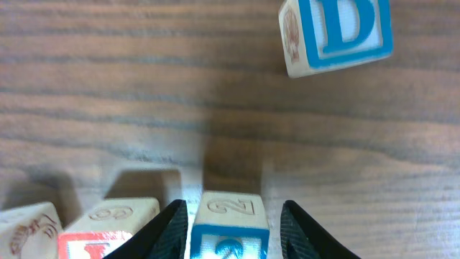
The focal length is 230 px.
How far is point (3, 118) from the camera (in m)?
0.111
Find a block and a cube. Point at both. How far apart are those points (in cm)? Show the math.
Block: pixel (231, 230), depth ≈ 8.6 cm
Cube: pixel (31, 229), depth ≈ 10.2 cm
Offset in the image plane ≈ 8.8 cm
Depth offset = 10.2 - 8.6 = 1.6 cm
Distance = √(offset in the image plane² + depth offset²) = √(8.8² + 1.6²) = 8.9 cm
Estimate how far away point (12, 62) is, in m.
0.107
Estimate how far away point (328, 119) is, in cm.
11.1
